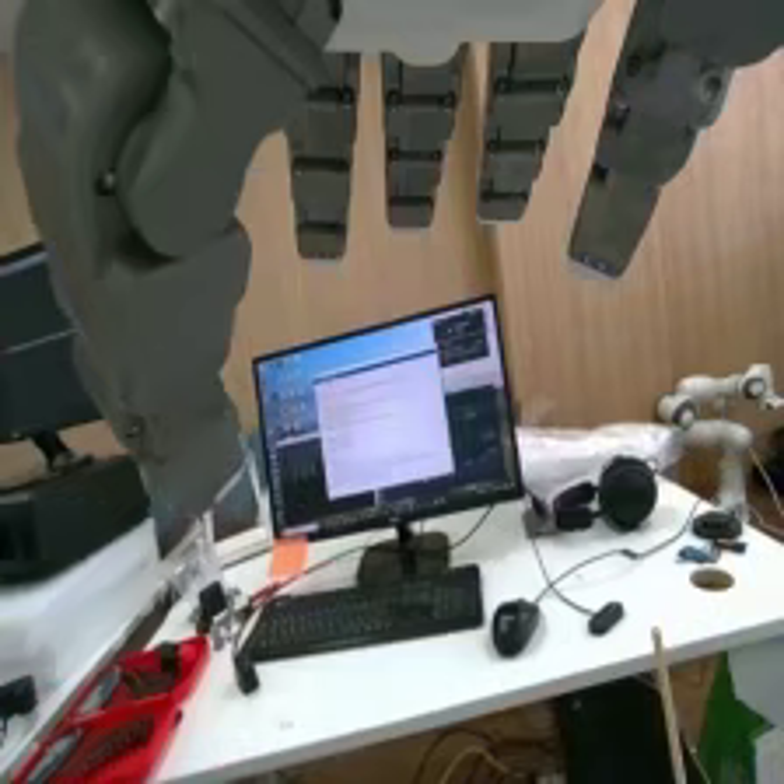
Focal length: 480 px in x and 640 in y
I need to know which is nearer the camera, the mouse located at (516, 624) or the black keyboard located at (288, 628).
the mouse
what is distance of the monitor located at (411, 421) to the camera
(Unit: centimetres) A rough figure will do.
about 101 cm
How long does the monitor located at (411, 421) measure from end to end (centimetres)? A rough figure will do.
about 52 cm
